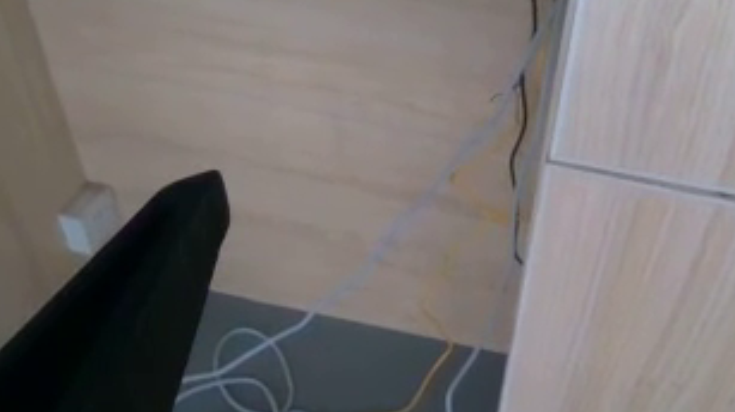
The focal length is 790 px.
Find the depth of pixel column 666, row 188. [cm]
About 41.1 cm
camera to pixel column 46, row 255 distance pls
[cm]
About 126.1 cm
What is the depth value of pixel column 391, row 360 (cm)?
About 128.3 cm
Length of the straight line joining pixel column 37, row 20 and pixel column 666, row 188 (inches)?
About 38.2 in
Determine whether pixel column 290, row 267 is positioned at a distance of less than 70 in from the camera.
Yep
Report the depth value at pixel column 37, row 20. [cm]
About 113.6 cm
